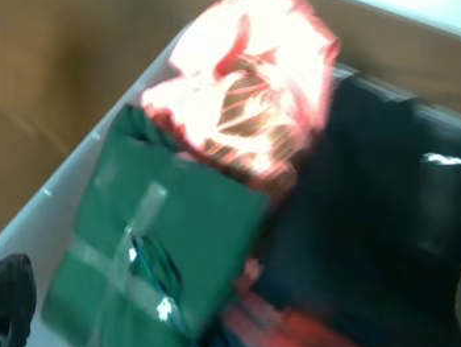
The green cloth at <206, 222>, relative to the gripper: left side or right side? My answer: left.
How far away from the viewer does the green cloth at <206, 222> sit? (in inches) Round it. Maybe 10 inches.
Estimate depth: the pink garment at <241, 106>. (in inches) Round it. 12 inches or so.
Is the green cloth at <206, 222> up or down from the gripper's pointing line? The gripper should go down.
